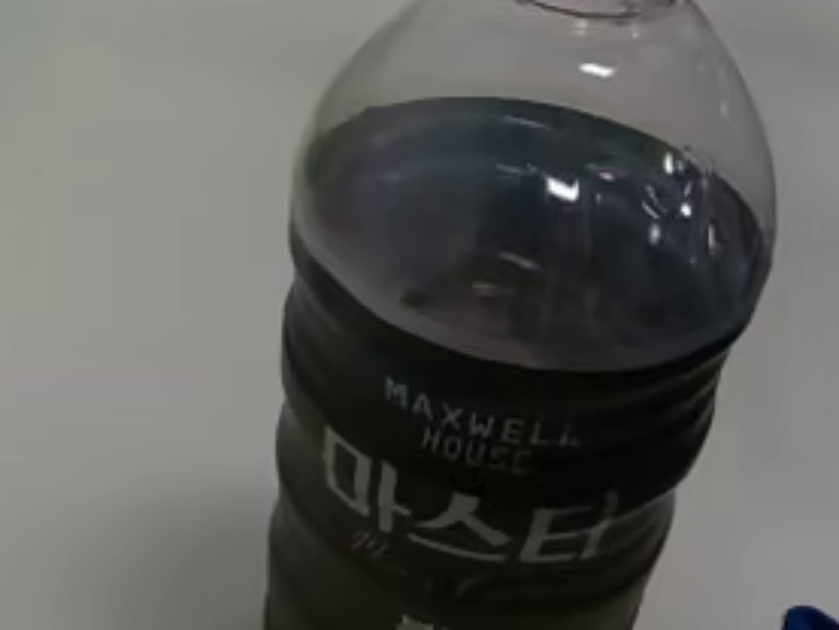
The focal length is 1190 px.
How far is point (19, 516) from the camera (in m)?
0.271
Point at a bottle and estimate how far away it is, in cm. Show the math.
Pixel: (522, 343)
Opposite edges: (292, 260), (760, 291)
Span in pixels = √((760 − 292)² + (291 − 260)²) = 469 px
Physical span ≈ 6.4 cm
Distance = focal length × physical span ÷ span in pixels = 1190 × 6.4 ÷ 469 = 16.2 cm
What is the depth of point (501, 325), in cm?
14.8
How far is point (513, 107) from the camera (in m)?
0.146
